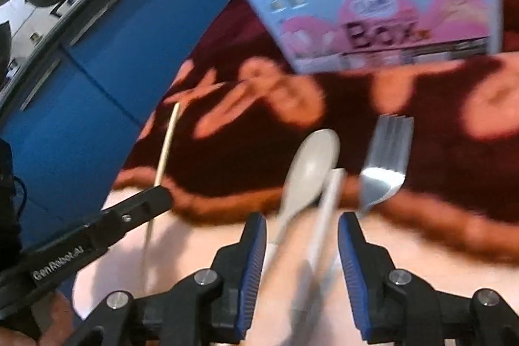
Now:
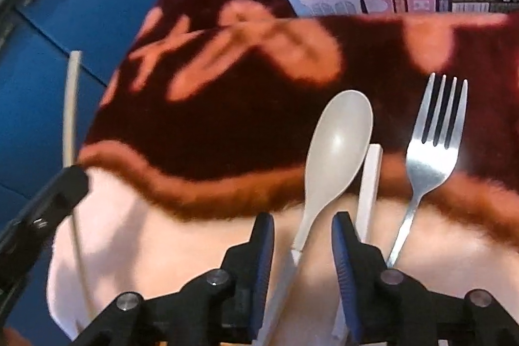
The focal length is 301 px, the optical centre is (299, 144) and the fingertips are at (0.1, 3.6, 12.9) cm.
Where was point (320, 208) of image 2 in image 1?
[290, 218]
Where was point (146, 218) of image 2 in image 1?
[168, 224]
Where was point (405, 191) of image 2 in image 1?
[356, 203]
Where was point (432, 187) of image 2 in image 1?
[377, 201]
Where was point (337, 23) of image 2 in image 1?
[324, 78]
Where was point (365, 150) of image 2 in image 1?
[329, 173]
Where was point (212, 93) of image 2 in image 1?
[227, 132]
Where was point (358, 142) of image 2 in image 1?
[325, 167]
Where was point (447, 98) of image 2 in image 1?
[395, 132]
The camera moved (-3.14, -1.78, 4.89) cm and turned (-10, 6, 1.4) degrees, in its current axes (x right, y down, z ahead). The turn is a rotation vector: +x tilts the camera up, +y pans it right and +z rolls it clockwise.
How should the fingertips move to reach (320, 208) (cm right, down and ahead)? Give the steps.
In image 1: (290, 218)
Lens distortion: small
Corrected for the turn = (290, 218) rotated by (10, -6, -1.4) degrees = (260, 165)
Shift in x = 260 - 320 = -60 px
Pixels from centre = 260 - 299 = -39 px
Depth = (focal length * move right - pixels from centre * move ahead) / shift = (301 * (-3.14) - (-39) * 4.89) / (-60) = (-945.14 - (-190.71)) / (-60) = -754.43 / (-60) = 12.6 cm
Right of the camera = (x - centre x) * depth / focal length = (320 - 299) * 12.6 / 301 = 0.9 cm
Down from the camera = (y - centre y) * depth / focal length = (208 - 144) * 12.6 / 301 = 2.7 cm
From the fingertips = (right, down, depth) - fingertips = (0.9, 2.7, 12.6) - (0.1, 3.6, 12.9) = (0.8, -0.9, -0.3) cm
Between the fingers? yes
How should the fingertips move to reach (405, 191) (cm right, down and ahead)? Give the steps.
In image 1: (356, 203)
Lens distortion: small
Corrected for the turn = (356, 203) rotated by (10, -6, -1.4) degrees = (324, 148)
Shift in x = 324 - 405 = -81 px
Pixels from centre = 324 - 299 = 25 px
Depth = (focal length * move right - pixels from centre * move ahead) / shift = (301 * (-3.14) - 25 * 4.89) / (-81) = (-945.14 - 122.25) / (-81) = -1067.39 / (-81) = 13.2 cm
Right of the camera: about 4.9 cm
Down from the camera: about 2.1 cm
From the fingertips = (right, down, depth) - fingertips = (4.9, 2.1, 13.2) - (0.1, 3.6, 12.9) = (4.8, -1.5, 0.3) cm
Between the fingers? maybe
